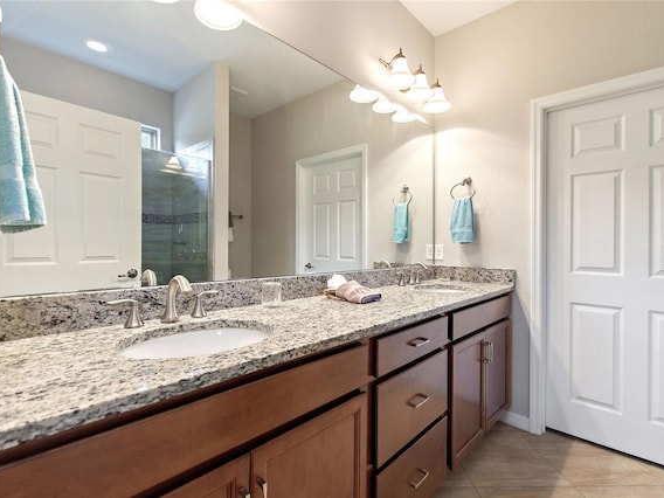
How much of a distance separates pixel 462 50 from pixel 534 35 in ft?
1.51

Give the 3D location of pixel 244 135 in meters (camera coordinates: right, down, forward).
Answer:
(-0.38, -0.49, 1.48)

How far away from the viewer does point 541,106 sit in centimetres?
201

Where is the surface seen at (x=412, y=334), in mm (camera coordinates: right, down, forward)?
(289, 311, 1241)

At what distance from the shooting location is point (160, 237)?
1183mm

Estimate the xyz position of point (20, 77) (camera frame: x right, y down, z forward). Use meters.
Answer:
(-0.84, -0.46, 0.93)

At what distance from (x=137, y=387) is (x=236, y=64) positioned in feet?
4.27

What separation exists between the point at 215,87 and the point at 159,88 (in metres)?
0.24

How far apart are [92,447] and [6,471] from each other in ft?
0.32

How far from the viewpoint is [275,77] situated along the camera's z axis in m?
1.57

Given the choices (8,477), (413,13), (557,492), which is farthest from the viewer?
(413,13)

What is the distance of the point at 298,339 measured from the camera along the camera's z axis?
0.89 m

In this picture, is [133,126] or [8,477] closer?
[8,477]

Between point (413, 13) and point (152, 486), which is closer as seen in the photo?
point (152, 486)

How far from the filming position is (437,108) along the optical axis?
225cm

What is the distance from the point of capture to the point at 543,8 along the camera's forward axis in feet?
6.62

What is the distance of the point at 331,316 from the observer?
1186mm

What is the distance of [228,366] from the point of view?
2.26ft

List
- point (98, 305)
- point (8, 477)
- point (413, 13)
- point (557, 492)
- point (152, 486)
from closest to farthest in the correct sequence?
point (8, 477)
point (152, 486)
point (98, 305)
point (557, 492)
point (413, 13)

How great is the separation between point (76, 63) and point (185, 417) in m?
1.05

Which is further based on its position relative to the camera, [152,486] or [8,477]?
[152,486]

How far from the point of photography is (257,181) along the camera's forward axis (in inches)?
60.4

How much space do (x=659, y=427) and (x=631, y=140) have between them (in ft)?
4.77
